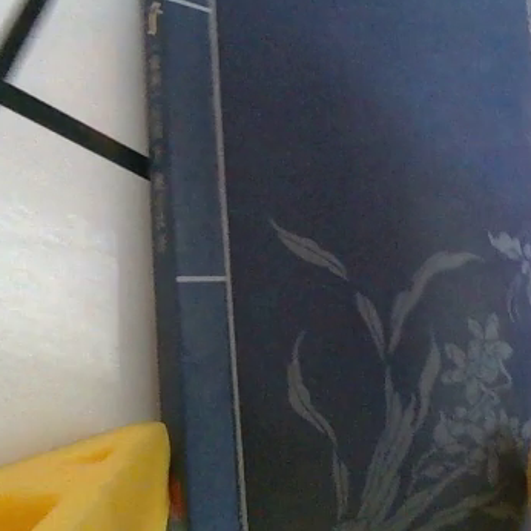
alignment offset from the tool axis to the navy book (centimeters; positive means right and down): (0.1, -5.8)
